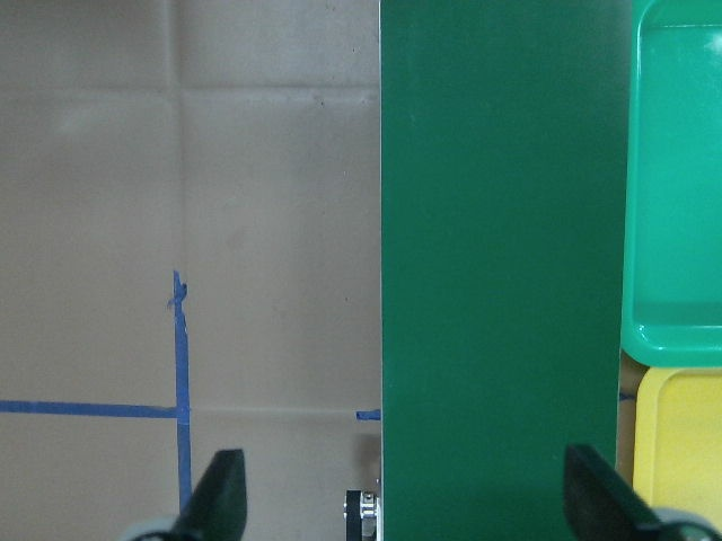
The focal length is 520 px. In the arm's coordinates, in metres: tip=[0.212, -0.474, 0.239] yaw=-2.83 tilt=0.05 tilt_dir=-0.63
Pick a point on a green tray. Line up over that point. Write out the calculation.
Green tray: at (672, 248)
Spot straight below the gripper: (392, 350)
Offset right in the image: about 0.208 m
Offset up in the image: about 0.060 m
Image right, in the arm's axes = (cos(yaw), sin(yaw)) = (cos(-2.83), sin(-2.83)) = (-0.952, -0.307)
Image up, in the arm's axes = (-sin(yaw), cos(yaw)) = (0.307, -0.952)
Move = offset right * image right + offset up * image up = 0.208 * (-0.952, -0.307) + 0.060 * (0.307, -0.952) = (-0.180, -0.121) m
Target = tip + move = (0.212, -0.474) + (-0.180, -0.121) = (0.032, -0.595) m
Length of the move = sqrt((-0.180)^2 + (-0.121)^2) = 0.217 m
Lined up already (within 0.02 m)? 0.217 >= 0.02, so no
